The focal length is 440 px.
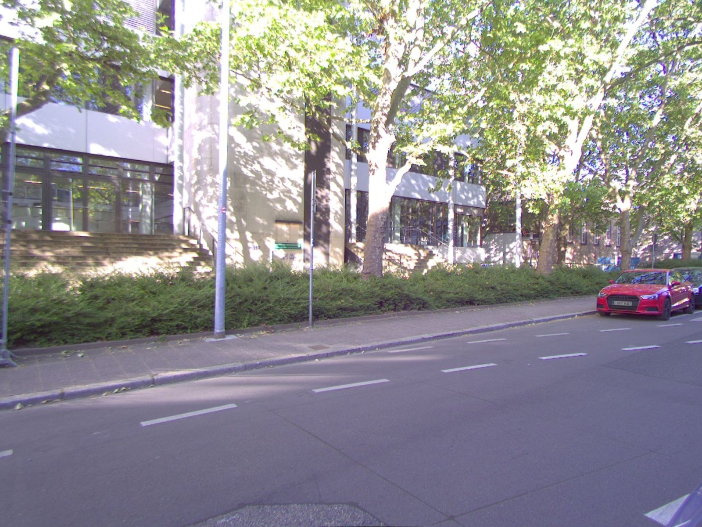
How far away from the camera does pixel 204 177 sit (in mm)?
16754

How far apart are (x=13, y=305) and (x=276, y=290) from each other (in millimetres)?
4492

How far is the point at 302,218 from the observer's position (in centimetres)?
1862

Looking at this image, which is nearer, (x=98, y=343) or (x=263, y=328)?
(x=98, y=343)

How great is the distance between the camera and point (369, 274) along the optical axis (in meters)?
11.5

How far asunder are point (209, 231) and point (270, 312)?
28.7 feet

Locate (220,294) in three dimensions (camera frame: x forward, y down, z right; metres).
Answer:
(8.02, 0.53, -2.35)

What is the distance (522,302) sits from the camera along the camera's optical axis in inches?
569

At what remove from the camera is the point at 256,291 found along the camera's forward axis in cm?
968

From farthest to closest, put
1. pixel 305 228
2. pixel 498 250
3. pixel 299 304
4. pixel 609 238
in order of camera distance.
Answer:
1. pixel 609 238
2. pixel 498 250
3. pixel 305 228
4. pixel 299 304

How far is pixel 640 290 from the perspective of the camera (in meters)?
11.8

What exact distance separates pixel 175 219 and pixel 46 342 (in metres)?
10.2

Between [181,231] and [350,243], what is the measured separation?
7726 mm

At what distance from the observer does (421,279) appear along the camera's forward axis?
44.3 feet

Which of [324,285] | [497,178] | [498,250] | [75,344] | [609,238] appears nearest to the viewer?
[75,344]

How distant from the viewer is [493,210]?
43.9 metres

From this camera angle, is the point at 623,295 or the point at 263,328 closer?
the point at 263,328

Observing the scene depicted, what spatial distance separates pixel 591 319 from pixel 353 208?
1246 centimetres

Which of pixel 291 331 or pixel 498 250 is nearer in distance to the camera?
pixel 291 331

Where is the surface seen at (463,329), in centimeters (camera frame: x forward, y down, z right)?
(959, 141, 252)

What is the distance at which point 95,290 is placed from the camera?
26.4 ft

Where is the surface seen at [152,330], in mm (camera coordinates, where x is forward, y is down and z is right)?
(7878, 1137, -3497)

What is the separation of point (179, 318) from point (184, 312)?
19 cm
